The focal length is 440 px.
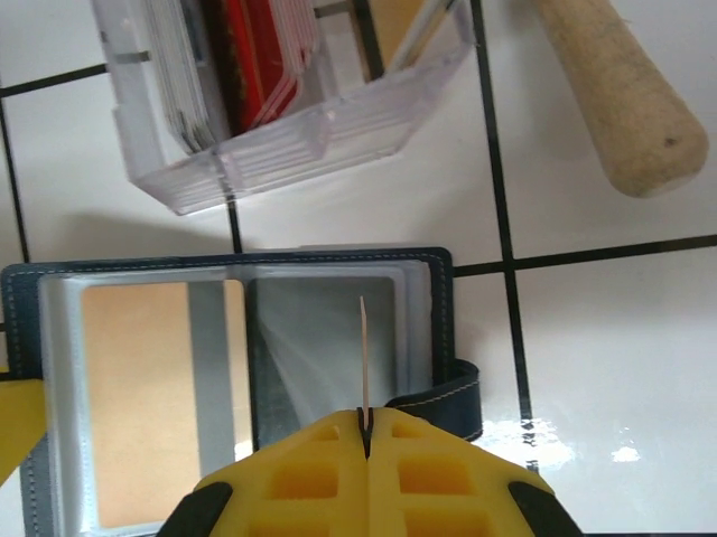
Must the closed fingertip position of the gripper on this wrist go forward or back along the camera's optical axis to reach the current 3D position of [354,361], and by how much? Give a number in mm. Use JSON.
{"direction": "forward", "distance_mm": 74}

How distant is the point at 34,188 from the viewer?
0.188 meters

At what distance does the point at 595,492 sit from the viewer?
0.506ft

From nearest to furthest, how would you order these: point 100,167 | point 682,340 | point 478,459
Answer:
1. point 478,459
2. point 682,340
3. point 100,167

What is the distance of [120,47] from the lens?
13.1 cm

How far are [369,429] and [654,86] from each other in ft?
0.349

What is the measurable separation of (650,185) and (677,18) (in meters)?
0.073

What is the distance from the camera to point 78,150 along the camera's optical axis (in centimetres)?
18.3

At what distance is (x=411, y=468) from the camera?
0.071m

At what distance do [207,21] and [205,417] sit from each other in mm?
133

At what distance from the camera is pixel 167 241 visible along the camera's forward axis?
0.584 ft

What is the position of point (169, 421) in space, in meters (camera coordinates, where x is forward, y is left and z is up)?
(0.161, 0.069, -0.054)

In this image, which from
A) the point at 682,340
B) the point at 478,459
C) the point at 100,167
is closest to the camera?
the point at 478,459

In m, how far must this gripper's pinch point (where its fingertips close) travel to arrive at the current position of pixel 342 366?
0.076

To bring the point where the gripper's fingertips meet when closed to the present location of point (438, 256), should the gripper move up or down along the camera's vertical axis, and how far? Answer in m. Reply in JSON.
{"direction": "up", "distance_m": 0.040}

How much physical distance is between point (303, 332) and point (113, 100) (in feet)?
0.401

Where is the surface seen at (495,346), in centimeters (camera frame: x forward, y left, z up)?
(15.7, -4.9, -2.6)

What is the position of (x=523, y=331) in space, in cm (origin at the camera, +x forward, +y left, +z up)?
(15.5, -5.8, -2.1)

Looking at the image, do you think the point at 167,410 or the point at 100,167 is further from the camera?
the point at 100,167

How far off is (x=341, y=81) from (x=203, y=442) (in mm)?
142

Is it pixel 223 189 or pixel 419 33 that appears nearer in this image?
pixel 419 33

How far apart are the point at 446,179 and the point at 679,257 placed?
0.264 ft

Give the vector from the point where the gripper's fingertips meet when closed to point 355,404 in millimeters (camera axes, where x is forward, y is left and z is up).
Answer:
(74, 3, -15)

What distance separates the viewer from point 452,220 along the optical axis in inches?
6.17

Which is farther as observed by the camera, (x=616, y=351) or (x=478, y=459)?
(x=616, y=351)

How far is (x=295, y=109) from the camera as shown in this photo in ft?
0.363

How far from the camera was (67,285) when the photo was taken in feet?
0.531
